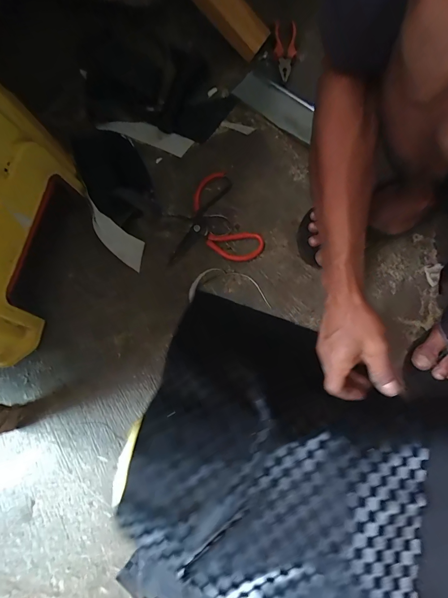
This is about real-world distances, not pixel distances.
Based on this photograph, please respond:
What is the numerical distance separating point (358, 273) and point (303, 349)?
0.523 ft

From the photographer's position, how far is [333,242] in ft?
1.24

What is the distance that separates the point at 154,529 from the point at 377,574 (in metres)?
0.23

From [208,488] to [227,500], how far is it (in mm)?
24

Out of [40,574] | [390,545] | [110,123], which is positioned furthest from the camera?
[110,123]

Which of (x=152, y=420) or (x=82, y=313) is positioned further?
(x=82, y=313)

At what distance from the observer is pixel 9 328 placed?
451 mm

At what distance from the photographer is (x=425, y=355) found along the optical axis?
19.51 inches

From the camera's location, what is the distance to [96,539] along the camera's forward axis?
44.9 cm

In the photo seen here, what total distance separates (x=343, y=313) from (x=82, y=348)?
399 mm

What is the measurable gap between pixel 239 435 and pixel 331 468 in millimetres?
106

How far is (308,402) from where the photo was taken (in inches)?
15.52

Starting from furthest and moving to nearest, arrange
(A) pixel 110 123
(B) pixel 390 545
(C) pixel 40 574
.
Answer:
(A) pixel 110 123 → (C) pixel 40 574 → (B) pixel 390 545

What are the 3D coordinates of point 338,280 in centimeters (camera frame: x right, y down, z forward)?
(13.7, -2.2, 38.0)

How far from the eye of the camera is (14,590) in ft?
1.42

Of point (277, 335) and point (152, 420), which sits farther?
point (277, 335)

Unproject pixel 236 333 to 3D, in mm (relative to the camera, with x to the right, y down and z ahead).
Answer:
(19, 54, 495)

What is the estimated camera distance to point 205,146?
1.988 feet

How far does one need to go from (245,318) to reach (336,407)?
0.628 feet

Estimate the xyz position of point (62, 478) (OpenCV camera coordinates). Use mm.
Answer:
(-239, 267, 471)

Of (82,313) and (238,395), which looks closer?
(238,395)

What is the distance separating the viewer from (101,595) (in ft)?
1.43

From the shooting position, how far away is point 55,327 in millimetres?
508
